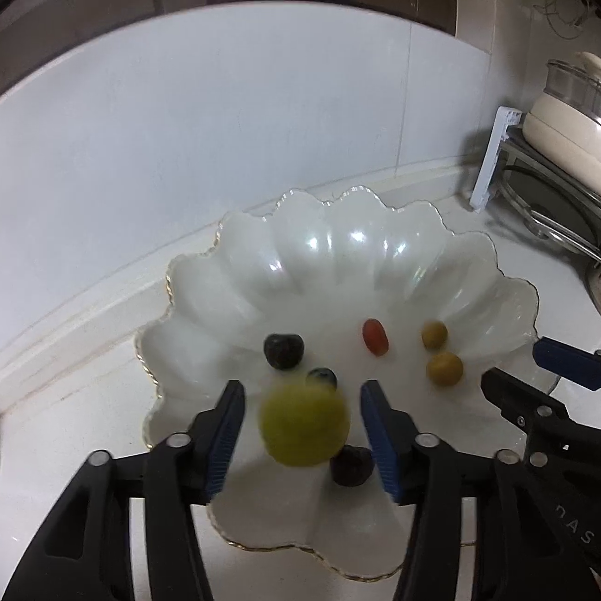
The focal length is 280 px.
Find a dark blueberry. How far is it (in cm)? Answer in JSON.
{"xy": [352, 466], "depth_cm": 14.6}
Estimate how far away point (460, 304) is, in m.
0.217
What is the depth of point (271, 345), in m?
0.198
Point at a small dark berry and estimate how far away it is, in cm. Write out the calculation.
Position in the image: (322, 374)
Edge pixels: (311, 370), (337, 380)
Size in the image = √((337 - 311)² + (380 - 370)²) = 28 px
Physical size ≈ 1.9 cm
Distance from the camera = focal length × physical size / size in the image = 280 × 1.9 / 28 = 19.0 cm
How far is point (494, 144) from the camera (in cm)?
24.3
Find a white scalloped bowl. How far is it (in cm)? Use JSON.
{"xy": [314, 268], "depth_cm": 25.4}
